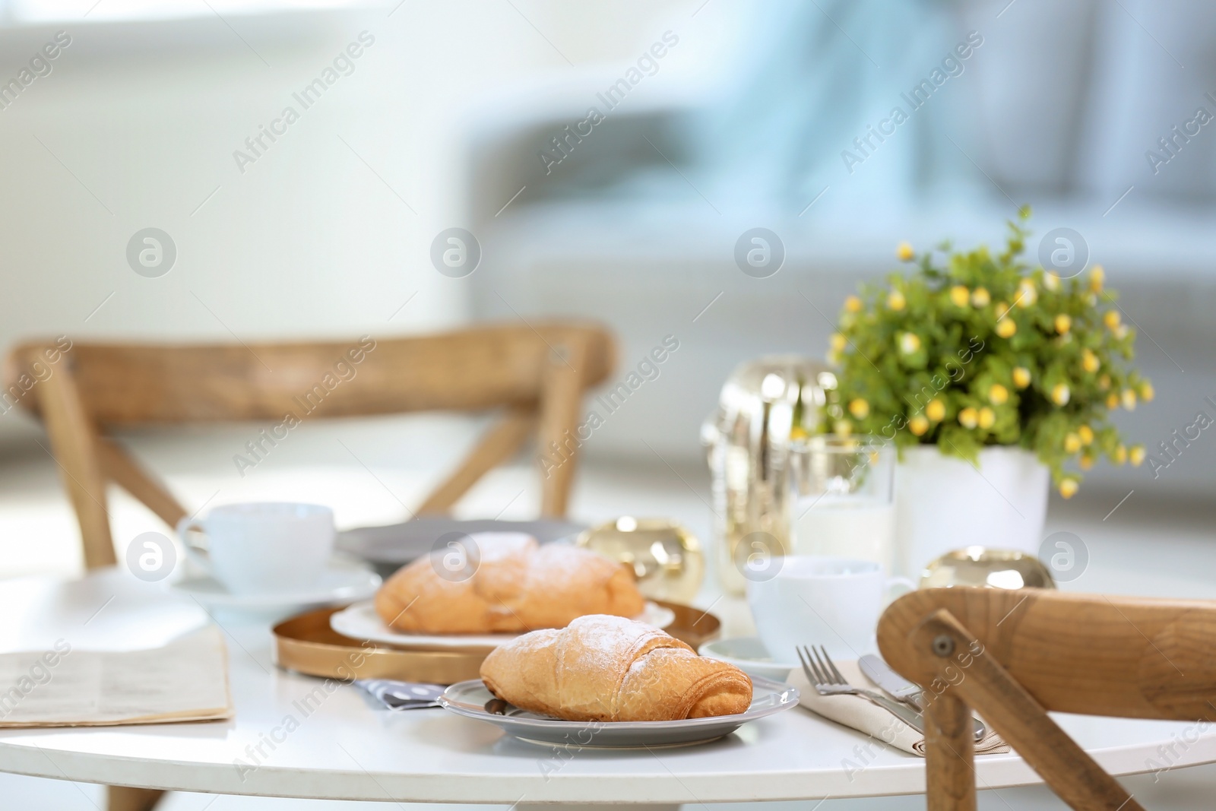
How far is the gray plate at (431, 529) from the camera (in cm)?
340.1
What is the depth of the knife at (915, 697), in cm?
300.0
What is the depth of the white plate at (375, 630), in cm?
312.2
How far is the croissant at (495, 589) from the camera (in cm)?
311.5
